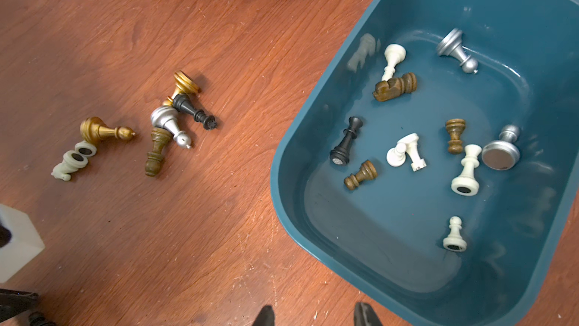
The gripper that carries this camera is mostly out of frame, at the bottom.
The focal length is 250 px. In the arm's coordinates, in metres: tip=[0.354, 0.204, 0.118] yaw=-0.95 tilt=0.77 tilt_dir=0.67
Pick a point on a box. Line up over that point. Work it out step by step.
Box: at (533, 55)
Spot straight below the gripper: (328, 292)
Gap right in the image ≈ 0.176 m
Gap up in the image ≈ 0.179 m
Image right, in the arm's axes = (cos(yaw), sin(yaw)) = (cos(-0.95), sin(-0.95)) = (0.582, -0.813)
Image up, in the arm's axes = (-sin(yaw), cos(yaw)) = (0.813, 0.582)
Move = gap right × image right + gap up × image up = 0.176 × (0.582, -0.813) + 0.179 × (0.813, 0.582) = (0.248, -0.039) m
Target = tip + move = (0.354, 0.204) + (0.248, -0.039) = (0.602, 0.165) m
Length of the move = √(0.248² + (-0.039)²) = 0.251 m
Lined up to begin with (within 0.02 m)? 0.251 ≥ 0.02, so no
